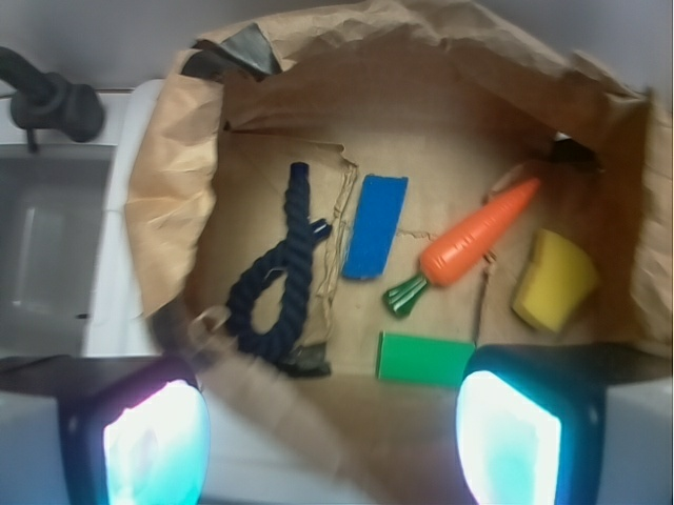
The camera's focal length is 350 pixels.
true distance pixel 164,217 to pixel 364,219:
12 cm
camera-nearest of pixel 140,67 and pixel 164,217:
pixel 164,217
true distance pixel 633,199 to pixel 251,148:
22 cm
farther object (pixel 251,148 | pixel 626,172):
pixel 251,148
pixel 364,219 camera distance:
22 cm
